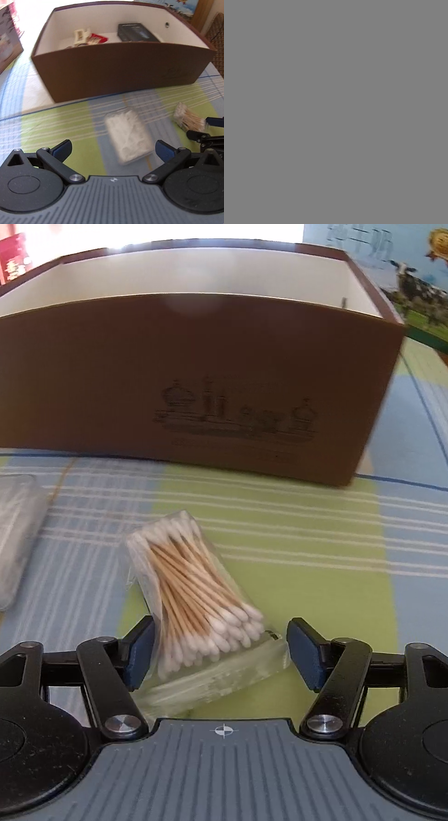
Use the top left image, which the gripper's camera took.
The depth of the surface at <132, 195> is 2 inches.
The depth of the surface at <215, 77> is 12 inches.
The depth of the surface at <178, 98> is 10 inches.
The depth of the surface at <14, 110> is 9 inches.
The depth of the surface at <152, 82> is 10 inches.
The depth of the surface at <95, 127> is 9 inches.
